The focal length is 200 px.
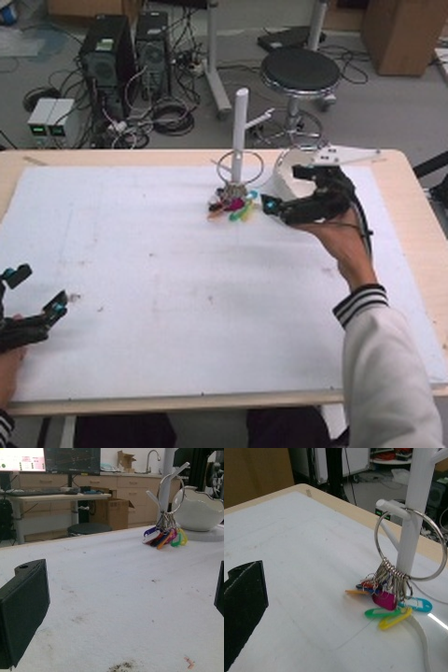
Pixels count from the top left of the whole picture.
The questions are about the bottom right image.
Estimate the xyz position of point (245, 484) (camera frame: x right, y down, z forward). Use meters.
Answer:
(-0.726, -0.614, 1.642)

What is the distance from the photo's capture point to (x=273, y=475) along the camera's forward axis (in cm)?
169.2

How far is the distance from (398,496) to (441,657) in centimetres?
197.9

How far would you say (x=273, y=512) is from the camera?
523 millimetres

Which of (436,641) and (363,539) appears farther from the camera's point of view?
(363,539)

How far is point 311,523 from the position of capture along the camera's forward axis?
464 millimetres

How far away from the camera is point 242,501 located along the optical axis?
1.72m

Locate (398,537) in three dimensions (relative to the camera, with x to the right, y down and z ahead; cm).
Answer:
(11.7, -4.2, 37.3)

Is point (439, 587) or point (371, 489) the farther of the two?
point (371, 489)

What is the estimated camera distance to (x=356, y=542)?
39.1 cm

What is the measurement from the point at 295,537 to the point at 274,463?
148.1 centimetres

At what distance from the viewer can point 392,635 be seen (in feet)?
0.82

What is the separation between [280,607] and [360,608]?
11.5cm

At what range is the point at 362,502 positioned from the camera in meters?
1.92

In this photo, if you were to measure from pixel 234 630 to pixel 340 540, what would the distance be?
0.34 meters

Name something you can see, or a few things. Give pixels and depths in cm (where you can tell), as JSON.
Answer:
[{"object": "white plastic peg stand", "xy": [417, 490], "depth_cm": 18.1}, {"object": "large silver metal key ring", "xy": [411, 544]}]

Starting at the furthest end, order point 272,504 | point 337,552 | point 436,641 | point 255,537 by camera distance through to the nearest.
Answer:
point 272,504 → point 255,537 → point 337,552 → point 436,641

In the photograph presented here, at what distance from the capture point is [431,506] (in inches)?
56.28
